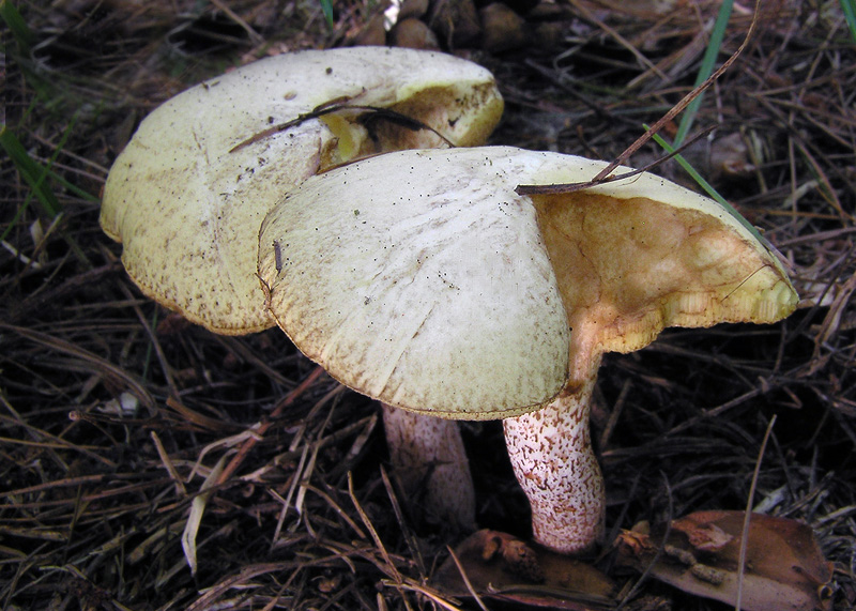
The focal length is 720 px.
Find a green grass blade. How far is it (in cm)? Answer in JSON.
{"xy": [708, 187], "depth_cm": 15.0}
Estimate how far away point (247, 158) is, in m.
0.143
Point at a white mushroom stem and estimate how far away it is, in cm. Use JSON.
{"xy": [561, 470], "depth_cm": 14.5}
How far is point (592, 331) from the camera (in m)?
0.133
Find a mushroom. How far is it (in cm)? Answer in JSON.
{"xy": [503, 296], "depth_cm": 11.2}
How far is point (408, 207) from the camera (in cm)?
12.0
